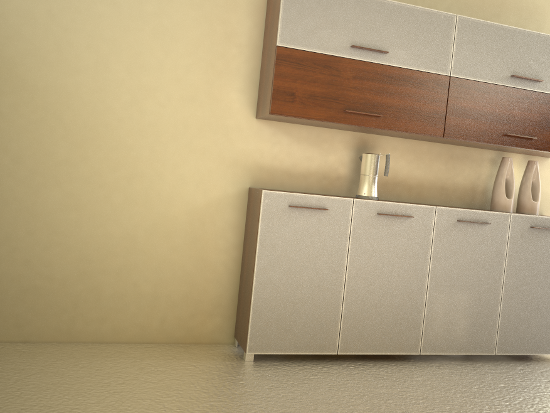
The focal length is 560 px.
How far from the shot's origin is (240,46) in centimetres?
347

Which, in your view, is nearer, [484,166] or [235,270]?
[235,270]

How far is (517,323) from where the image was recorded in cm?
379

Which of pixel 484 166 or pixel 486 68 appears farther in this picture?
pixel 484 166

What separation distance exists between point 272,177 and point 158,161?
2.37ft

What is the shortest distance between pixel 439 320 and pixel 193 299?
160 cm

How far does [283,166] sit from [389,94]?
804 millimetres

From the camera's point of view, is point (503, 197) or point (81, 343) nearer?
point (81, 343)

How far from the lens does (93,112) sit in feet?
10.7

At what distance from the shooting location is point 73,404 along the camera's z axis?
251 cm

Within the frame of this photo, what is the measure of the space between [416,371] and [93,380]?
1882mm

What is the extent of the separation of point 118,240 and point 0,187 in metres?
0.71

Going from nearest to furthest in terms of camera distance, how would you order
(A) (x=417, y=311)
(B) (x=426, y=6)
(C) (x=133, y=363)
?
(C) (x=133, y=363), (A) (x=417, y=311), (B) (x=426, y=6)

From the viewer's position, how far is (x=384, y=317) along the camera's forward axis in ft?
11.5

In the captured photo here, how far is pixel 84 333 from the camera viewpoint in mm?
3348

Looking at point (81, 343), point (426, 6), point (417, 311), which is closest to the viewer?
point (81, 343)

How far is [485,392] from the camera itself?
10.3 ft

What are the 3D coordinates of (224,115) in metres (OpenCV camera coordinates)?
(-0.31, -0.57, 3.48)

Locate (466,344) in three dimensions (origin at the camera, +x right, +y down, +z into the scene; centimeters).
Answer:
(127, 92, 369)

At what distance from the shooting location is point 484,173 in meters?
4.03

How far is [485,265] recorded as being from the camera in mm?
3688

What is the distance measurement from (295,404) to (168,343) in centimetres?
108

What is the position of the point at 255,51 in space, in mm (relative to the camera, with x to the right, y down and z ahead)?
(-123, -977, 3501)
